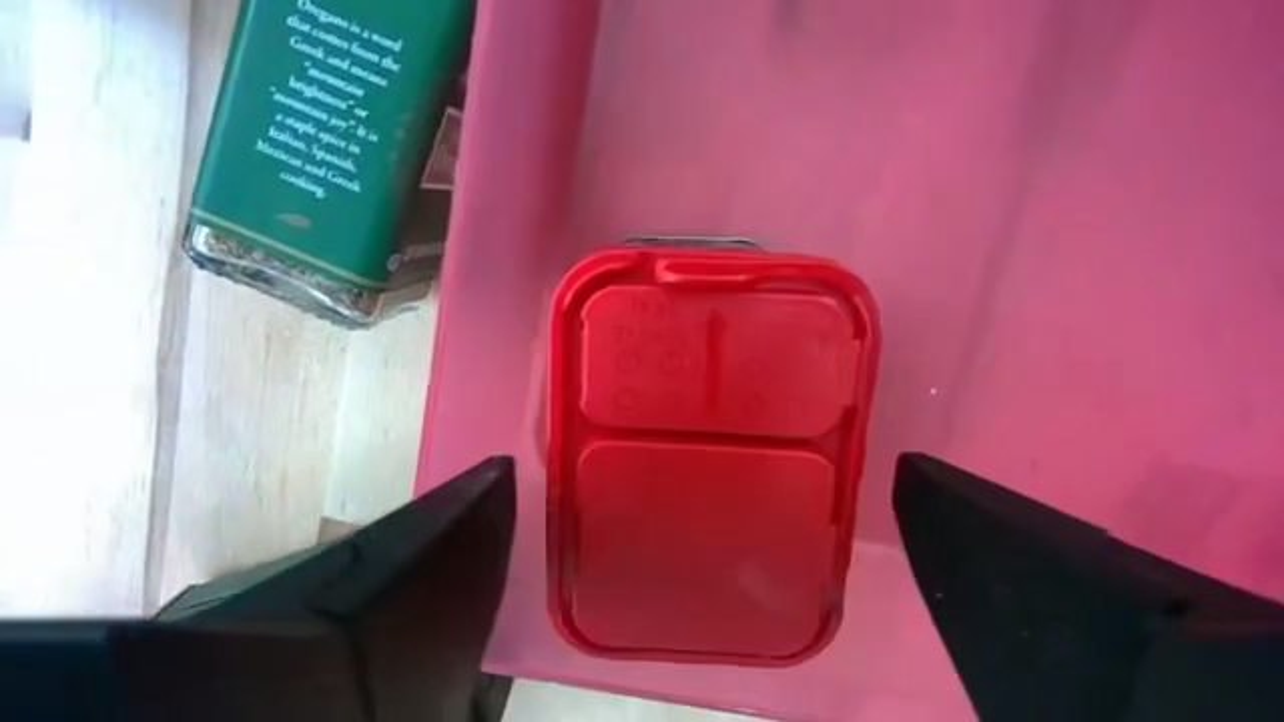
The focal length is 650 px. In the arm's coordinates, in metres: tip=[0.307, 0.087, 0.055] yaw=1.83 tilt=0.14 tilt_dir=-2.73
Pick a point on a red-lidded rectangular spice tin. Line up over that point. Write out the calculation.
Red-lidded rectangular spice tin: at (707, 478)
Where the gripper would land: (707, 480)
Offset right in the picture ≈ -0.001 m
Offset up in the picture ≈ 0.005 m
Picture right, in the arm's axes = (cos(yaw), sin(yaw)) = (cos(1.83), sin(1.83)) = (-0.256, 0.967)
Picture up, in the arm's axes = (-sin(yaw), cos(yaw)) = (-0.967, -0.256)
Move = offset right × picture right + offset up × picture up = -0.001 × (-0.256, 0.967) + 0.005 × (-0.967, -0.256) = (-0.005, -0.002) m
New position = tip + move = (0.307, 0.087) + (-0.005, -0.002) = (0.302, 0.085) m
Distance to move = √((-0.005)² + (-0.002)²) = 0.005 m
Already lined up (within 0.02 m)? 0.005 < 0.02, so yes
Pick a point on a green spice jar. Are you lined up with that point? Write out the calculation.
Green spice jar: at (322, 163)
Where the gripper would land: (707, 480)
Offset right in the picture ≈ -0.073 m
Offset up in the picture ≈ 0.055 m
Picture right, in the arm's axes = (cos(yaw), sin(yaw)) = (cos(1.83), sin(1.83)) = (-0.256, 0.967)
Picture up, in the arm's axes = (-sin(yaw), cos(yaw)) = (-0.967, -0.256)
Move = offset right × picture right + offset up × picture up = -0.073 × (-0.256, 0.967) + 0.055 × (-0.967, -0.256) = (-0.034, -0.085) m
New position = tip + move = (0.307, 0.087) + (-0.034, -0.085) = (0.273, 0.002) m
Distance to move = √((-0.034)² + (-0.085)²) = 0.092 m
Lined up (within 0.02 m)? 0.092 ≥ 0.02, so no
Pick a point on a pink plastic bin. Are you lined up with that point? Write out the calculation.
Pink plastic bin: at (1044, 239)
Where the gripper would land: (707, 480)
Offset right in the picture ≈ 0.092 m
Offset up in the picture ≈ 0.039 m
Picture right, in the arm's axes = (cos(yaw), sin(yaw)) = (cos(1.83), sin(1.83)) = (-0.256, 0.967)
Picture up, in the arm's axes = (-sin(yaw), cos(yaw)) = (-0.967, -0.256)
Move = offset right × picture right + offset up × picture up = 0.092 × (-0.256, 0.967) + 0.039 × (-0.967, -0.256) = (-0.061, 0.079) m
New position = tip + move = (0.307, 0.087) + (-0.061, 0.079) = (0.246, 0.166) m
Distance to move = √((-0.061)² + 0.079²) = 0.100 m
Lined up (within 0.02 m)? 0.100 ≥ 0.02, so no
